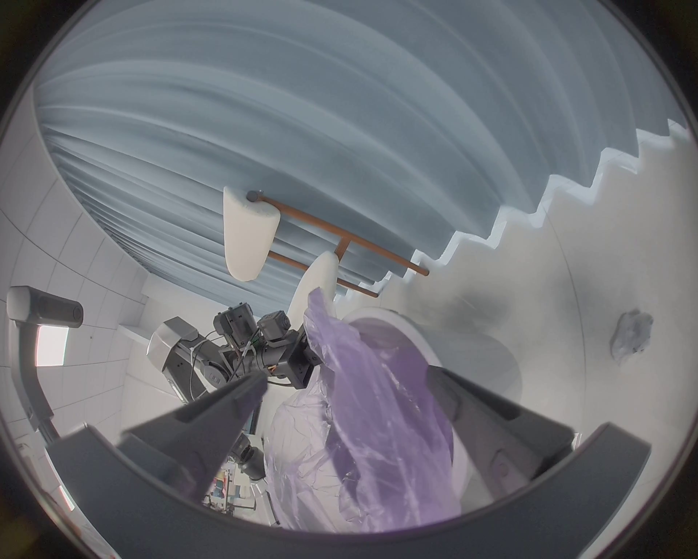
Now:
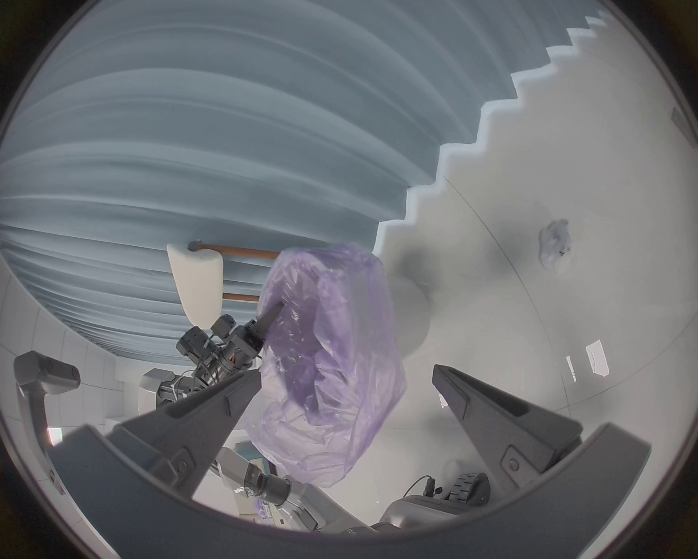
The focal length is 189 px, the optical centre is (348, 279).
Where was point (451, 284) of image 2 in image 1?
[513, 330]
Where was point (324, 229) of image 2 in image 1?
[397, 220]
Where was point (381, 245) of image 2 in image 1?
[450, 257]
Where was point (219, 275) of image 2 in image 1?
[272, 233]
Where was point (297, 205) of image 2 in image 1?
[377, 185]
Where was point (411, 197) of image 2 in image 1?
[501, 218]
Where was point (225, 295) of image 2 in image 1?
[271, 253]
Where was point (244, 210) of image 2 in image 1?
[318, 173]
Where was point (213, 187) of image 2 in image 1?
[291, 139]
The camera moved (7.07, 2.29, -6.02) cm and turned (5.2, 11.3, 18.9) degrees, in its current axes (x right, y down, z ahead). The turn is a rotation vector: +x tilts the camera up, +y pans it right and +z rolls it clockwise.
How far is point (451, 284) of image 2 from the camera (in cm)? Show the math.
In image 1: (513, 330)
Lens distortion: too large to triangulate
Depth ~ 52.1 cm
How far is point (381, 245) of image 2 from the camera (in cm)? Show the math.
In image 1: (450, 257)
Lens distortion: too large to triangulate
Depth ~ 81.8 cm
